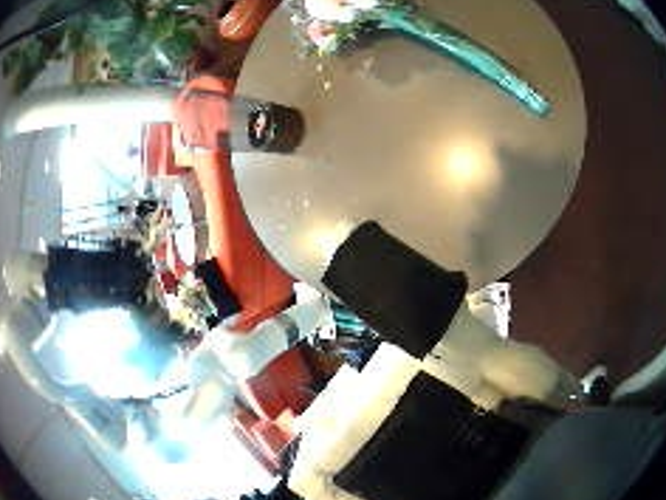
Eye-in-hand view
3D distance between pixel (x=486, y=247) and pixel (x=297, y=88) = 0.526 metres
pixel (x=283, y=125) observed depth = 0.399 metres
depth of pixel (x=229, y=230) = 1.061 metres
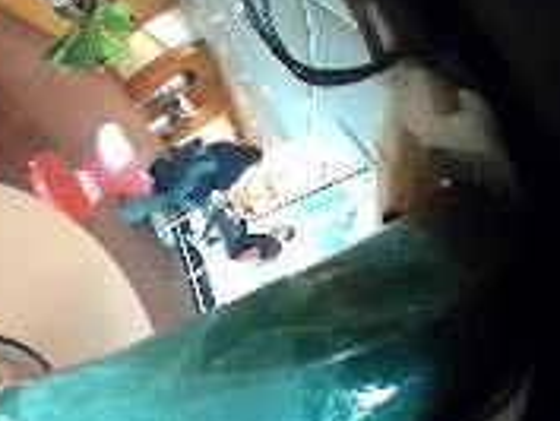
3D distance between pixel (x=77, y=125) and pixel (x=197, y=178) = 1.648 metres
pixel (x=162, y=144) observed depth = 5.710 metres
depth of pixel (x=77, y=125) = 2.273 metres
